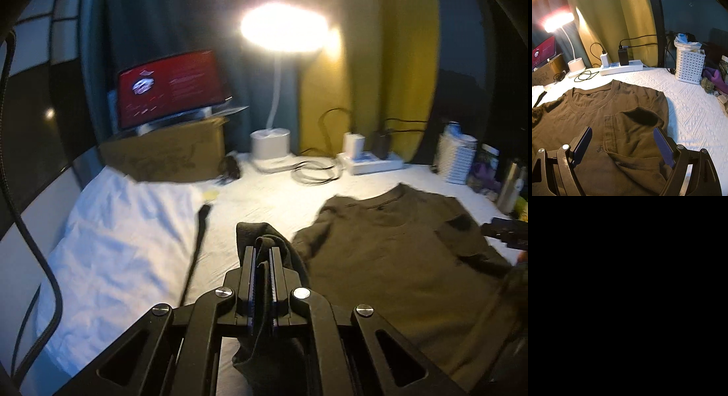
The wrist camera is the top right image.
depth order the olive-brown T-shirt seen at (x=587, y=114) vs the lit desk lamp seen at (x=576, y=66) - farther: the lit desk lamp
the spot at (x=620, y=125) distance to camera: 0.189 meters
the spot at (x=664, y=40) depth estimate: 0.287 meters
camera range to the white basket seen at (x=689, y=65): 0.246 meters
